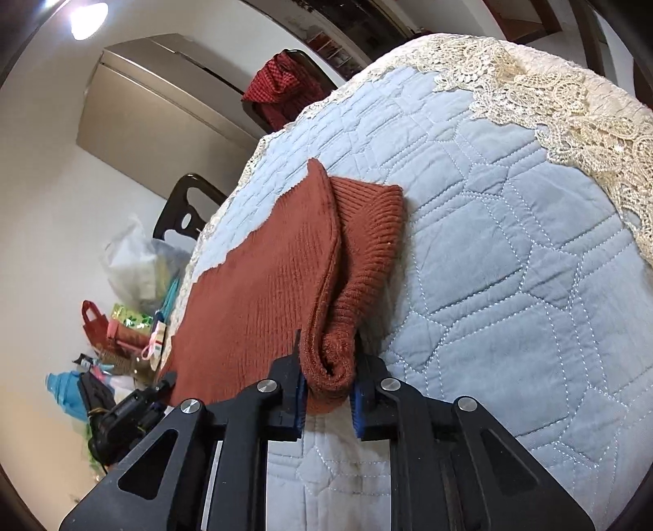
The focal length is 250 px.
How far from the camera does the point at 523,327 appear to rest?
0.223 feet

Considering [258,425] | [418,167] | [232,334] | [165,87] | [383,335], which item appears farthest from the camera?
[165,87]

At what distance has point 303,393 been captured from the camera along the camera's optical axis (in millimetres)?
83

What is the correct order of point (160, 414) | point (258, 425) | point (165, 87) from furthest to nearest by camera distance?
point (165, 87)
point (160, 414)
point (258, 425)

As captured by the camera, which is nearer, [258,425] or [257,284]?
[258,425]

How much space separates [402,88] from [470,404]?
277mm

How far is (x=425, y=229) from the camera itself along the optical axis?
12.0 cm

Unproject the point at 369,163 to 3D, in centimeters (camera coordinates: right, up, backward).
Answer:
(3.7, 9.0, -18.5)

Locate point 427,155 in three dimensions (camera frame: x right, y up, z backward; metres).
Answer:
(0.067, 0.078, -0.140)

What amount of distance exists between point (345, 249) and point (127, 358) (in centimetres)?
90.3

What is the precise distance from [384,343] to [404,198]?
8.5 centimetres

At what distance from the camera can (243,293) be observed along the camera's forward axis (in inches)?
8.51

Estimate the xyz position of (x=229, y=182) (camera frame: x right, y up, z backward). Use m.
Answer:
(-0.461, 0.458, -1.119)

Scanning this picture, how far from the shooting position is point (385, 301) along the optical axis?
0.122m

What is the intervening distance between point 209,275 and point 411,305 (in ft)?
1.028

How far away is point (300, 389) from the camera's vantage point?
83 millimetres

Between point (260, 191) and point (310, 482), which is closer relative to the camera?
point (310, 482)

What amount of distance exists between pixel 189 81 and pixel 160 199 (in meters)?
0.667

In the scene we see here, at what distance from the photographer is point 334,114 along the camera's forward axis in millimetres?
303

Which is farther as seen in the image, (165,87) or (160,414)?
(165,87)

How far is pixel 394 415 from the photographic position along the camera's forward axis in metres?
0.067

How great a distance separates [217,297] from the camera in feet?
0.890

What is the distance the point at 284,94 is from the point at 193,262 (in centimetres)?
67.2
